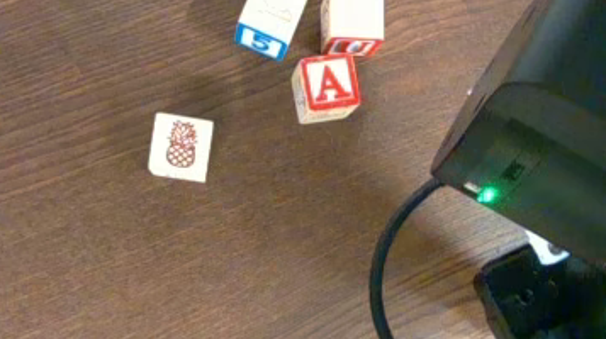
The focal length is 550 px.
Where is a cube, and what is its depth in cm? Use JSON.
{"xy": [270, 16], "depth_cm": 29.9}
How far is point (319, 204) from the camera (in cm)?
33.0
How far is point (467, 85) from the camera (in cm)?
34.7
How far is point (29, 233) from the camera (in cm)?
30.8
